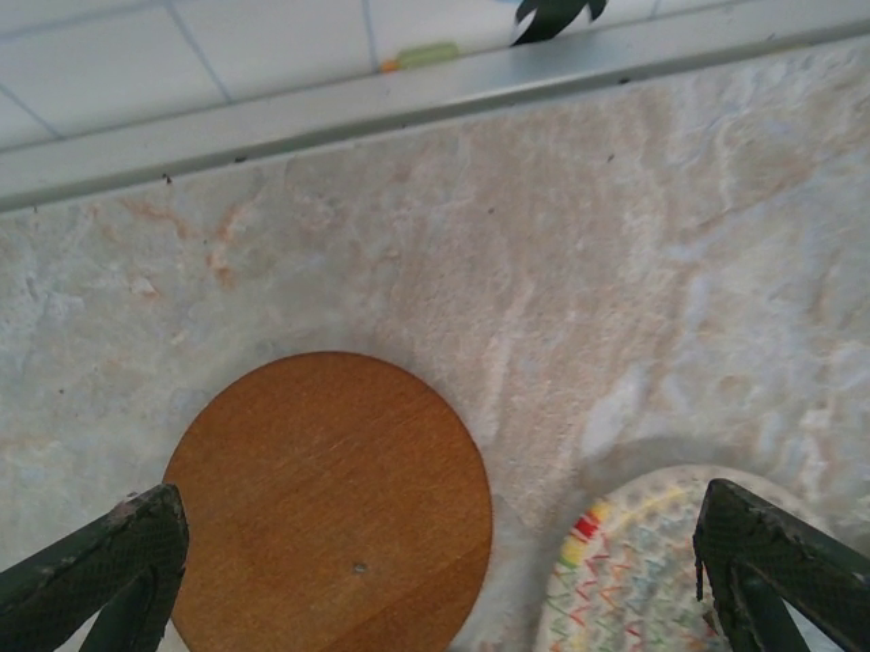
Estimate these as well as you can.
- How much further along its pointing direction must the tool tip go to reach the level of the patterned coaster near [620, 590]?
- 0.040 m
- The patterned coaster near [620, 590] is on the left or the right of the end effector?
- Right
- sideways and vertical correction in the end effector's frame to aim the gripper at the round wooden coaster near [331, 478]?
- Left 0.035 m / down 0.049 m
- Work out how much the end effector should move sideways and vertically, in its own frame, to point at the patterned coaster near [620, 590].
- Right 0.057 m / down 0.076 m
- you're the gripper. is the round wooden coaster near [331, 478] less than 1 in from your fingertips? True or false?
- False
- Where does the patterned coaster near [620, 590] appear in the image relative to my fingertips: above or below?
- Below
